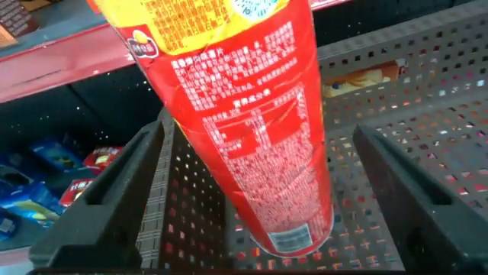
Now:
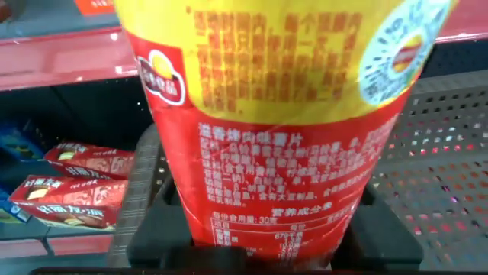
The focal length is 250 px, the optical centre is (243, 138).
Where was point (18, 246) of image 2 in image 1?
hidden
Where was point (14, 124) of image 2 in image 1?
[55, 138]
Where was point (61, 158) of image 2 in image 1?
[97, 162]
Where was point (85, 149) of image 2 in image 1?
[117, 151]
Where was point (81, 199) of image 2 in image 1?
hidden
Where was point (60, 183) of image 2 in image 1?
hidden
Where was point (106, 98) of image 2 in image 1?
[129, 102]
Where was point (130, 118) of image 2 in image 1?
[153, 117]
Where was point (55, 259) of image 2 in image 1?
hidden
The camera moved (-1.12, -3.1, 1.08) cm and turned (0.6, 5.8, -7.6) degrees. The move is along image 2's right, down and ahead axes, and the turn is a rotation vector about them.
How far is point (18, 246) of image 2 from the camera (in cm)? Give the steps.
Match in image 1: hidden, so can't triangulate
Depth by eye: about 54.0 cm
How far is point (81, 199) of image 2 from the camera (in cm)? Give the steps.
Match in image 1: hidden, so can't triangulate
Depth by eye: about 45.4 cm
